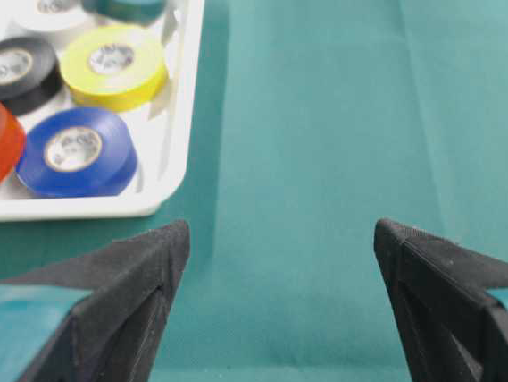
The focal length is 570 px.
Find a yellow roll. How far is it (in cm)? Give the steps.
Location: (113, 69)
Edges: (63, 78), (164, 58)
Size in the image = √((164 - 63)² + (78 - 58)²) = 103 px
Actual size ≈ 7.3 cm
Depth = focal length · actual size / size in the image = 570 · 7.3 / 103 = 40.4 cm
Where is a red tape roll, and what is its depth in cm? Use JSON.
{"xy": [4, 134], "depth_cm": 35.8}
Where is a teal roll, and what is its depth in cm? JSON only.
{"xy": [125, 13], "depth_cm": 44.1}
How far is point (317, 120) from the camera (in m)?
0.396
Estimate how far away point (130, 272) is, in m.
0.124
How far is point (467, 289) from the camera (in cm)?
10.5
